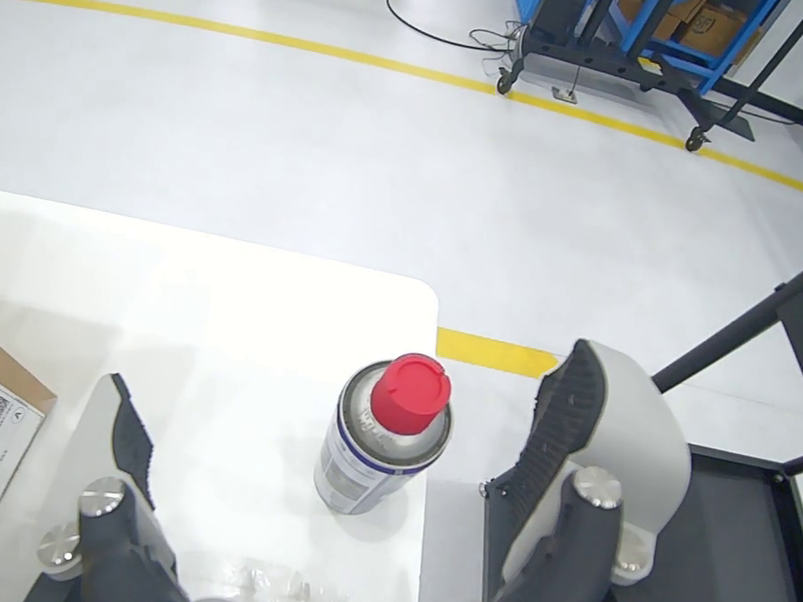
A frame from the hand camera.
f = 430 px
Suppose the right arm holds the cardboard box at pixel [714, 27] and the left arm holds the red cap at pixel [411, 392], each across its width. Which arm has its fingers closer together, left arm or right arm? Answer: left arm
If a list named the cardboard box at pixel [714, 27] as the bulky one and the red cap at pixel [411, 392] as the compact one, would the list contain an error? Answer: no
